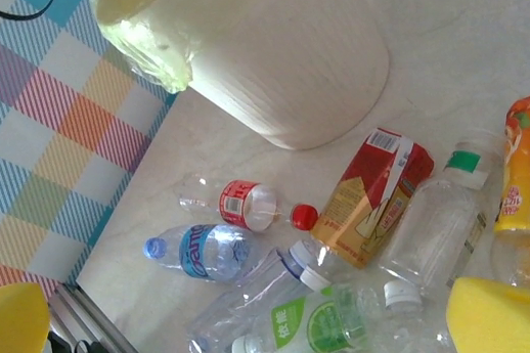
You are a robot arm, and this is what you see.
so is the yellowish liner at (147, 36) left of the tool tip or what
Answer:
yep
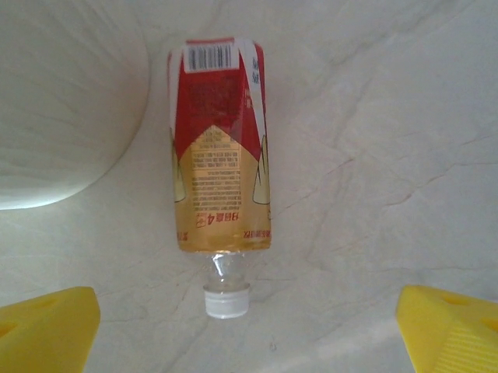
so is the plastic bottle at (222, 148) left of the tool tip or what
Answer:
yep
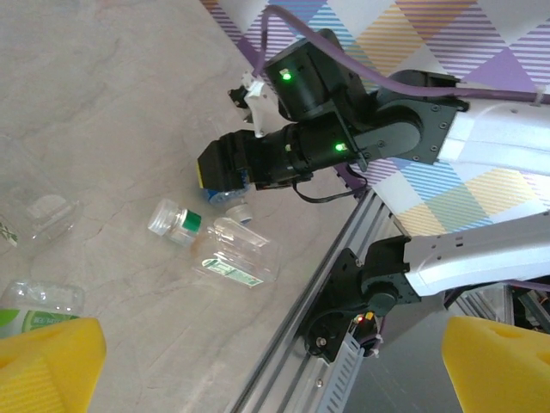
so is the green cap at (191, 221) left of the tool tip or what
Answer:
yep
